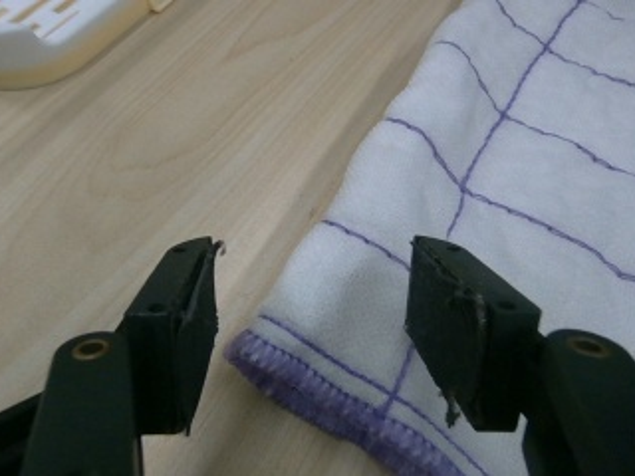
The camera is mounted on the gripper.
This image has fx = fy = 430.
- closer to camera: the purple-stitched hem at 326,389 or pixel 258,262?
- The purple-stitched hem at 326,389.
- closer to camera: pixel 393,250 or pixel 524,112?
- Pixel 393,250.
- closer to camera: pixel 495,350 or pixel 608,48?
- Pixel 495,350.
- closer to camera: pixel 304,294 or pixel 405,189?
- Pixel 304,294.
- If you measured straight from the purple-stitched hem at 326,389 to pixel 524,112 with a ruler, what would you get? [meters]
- 0.143 m.
